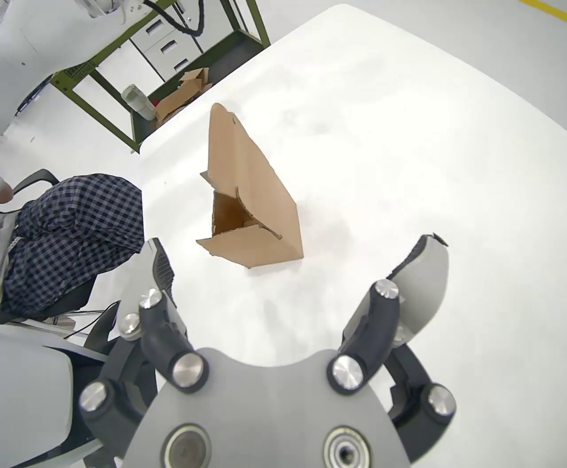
**Question:** Could you tell me how far apart the surface at column 395, row 422 and the carton at pixel column 252, row 208 really are?
**Answer:** 5.1 inches

**Question:** The carton at pixel column 252, row 208 or the surface at column 486, row 91, which one's closer?
**Answer:** Looks like the carton at pixel column 252, row 208.

**Question:** What's the straight distance from the surface at column 352, row 197 over to the surface at column 348, row 91?
**Answer:** I'd say 7.7 inches.

